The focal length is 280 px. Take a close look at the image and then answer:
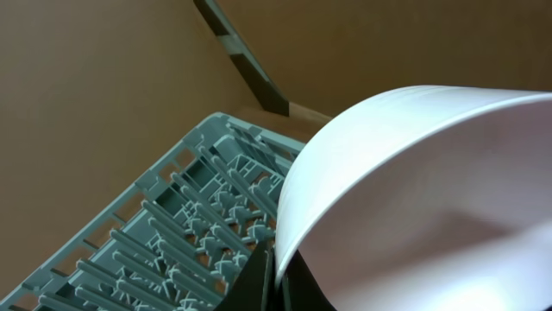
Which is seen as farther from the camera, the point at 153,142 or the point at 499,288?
the point at 153,142

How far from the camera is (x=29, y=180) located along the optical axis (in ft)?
1.638

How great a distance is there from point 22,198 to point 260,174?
443 millimetres

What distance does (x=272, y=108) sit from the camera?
2.195 feet

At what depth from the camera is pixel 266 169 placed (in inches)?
16.17

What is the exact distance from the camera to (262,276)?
0.068 m

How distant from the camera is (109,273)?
0.375 m

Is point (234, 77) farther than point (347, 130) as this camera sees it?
Yes

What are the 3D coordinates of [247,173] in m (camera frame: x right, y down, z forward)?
(-0.046, 0.025, 0.432)

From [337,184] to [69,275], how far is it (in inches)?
19.04

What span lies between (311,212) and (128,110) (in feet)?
1.942

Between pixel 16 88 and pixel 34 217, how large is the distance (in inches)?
9.16

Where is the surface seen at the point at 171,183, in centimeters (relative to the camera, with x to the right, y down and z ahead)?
(-16.7, 4.2, 44.0)

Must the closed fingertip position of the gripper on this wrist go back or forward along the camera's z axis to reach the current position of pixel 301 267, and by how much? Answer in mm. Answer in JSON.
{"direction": "back", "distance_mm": 21}

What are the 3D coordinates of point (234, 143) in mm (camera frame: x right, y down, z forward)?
(-70, -21, 456)

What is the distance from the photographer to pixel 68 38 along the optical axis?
487mm

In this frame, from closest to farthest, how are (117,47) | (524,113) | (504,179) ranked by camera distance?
(524,113), (504,179), (117,47)

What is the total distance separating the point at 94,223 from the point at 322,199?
0.429m

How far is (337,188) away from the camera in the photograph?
69mm

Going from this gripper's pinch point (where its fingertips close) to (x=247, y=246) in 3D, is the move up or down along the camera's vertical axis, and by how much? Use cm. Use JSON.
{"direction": "down", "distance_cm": 7.4}

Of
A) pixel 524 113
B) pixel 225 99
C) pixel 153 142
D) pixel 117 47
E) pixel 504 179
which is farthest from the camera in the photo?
pixel 225 99

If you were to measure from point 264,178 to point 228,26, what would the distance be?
1.023 ft

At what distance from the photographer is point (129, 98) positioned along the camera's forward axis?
0.560 metres

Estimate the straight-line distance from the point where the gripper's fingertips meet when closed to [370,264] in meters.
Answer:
0.057

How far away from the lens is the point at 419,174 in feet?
0.388

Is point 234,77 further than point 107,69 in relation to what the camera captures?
Yes

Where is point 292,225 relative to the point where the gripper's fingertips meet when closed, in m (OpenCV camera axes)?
(0.005, -0.015, -0.020)
